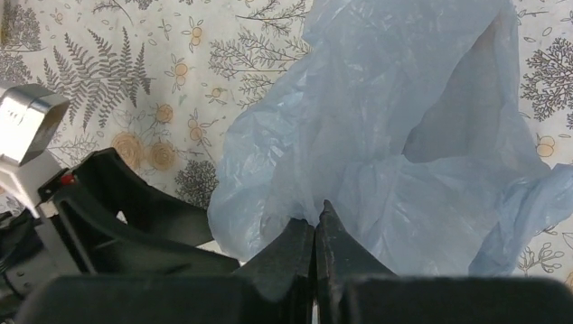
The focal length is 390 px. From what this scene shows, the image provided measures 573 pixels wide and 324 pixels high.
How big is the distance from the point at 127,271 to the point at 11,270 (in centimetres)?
7.0

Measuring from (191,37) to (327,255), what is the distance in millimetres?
317

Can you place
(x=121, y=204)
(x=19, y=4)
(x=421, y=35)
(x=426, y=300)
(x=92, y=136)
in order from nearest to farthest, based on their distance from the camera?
(x=426, y=300)
(x=421, y=35)
(x=121, y=204)
(x=92, y=136)
(x=19, y=4)

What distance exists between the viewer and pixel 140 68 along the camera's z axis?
1.250 ft

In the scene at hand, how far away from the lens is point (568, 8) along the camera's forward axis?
253 mm

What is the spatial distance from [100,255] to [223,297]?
235mm

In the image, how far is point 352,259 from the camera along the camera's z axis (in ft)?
0.29

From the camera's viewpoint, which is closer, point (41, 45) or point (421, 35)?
point (421, 35)

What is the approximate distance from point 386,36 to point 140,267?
0.20 metres

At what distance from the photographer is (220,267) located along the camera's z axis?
261 millimetres

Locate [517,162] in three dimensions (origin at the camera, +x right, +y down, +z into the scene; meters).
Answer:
(0.162, 0.000, 0.261)

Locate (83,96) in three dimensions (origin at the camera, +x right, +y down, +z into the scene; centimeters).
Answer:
(-20.2, -6.6, 40.6)

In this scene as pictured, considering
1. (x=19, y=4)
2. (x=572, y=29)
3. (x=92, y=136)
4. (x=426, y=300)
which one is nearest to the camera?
(x=426, y=300)

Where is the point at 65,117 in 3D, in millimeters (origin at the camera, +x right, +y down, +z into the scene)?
(-225, -45, 416)

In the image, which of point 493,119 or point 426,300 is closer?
point 426,300

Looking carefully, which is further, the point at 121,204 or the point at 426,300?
the point at 121,204

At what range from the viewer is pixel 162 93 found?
37.3 centimetres

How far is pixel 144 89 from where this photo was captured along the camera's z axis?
380mm

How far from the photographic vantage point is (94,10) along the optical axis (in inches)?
15.67

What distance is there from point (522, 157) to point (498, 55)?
7.4 cm

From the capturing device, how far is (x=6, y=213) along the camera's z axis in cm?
28.4

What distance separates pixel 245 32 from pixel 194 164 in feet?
0.41

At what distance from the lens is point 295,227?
111 mm
